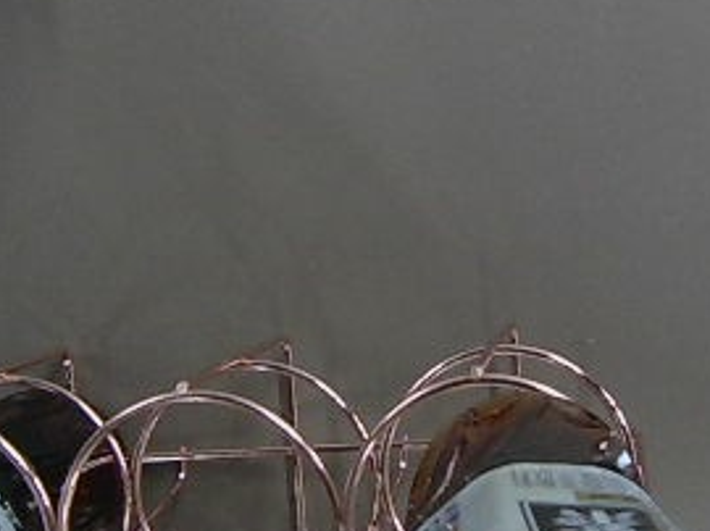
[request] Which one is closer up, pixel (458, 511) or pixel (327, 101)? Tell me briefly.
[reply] Pixel (458, 511), I think.
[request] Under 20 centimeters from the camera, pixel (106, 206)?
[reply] no
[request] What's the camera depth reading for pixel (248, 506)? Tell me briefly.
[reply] It's roughly 49.4 centimeters from the lens.
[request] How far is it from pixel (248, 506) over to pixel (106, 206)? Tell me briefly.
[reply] Around 13.0 centimeters.
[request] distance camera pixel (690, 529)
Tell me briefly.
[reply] Close to 48.1 centimeters.
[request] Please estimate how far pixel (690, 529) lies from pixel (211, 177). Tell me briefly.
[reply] roughly 23.6 centimeters
